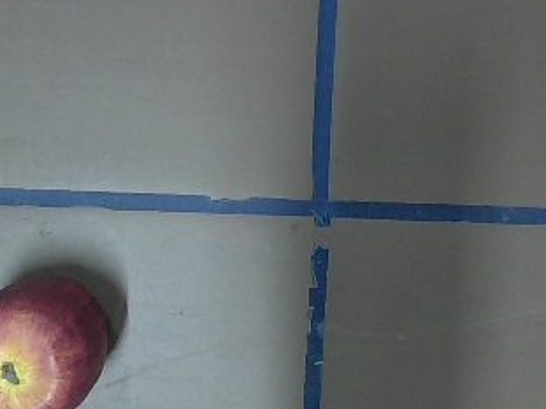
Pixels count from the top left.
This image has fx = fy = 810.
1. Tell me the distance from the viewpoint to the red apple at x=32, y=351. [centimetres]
40.8 centimetres.
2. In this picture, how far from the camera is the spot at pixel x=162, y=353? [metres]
0.476 metres.
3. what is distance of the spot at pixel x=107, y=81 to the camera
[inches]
17.8 inches.
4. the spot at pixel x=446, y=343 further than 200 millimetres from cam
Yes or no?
Yes.
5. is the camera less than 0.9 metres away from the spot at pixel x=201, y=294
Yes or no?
Yes.
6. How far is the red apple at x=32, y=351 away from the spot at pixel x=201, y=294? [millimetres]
105 millimetres.
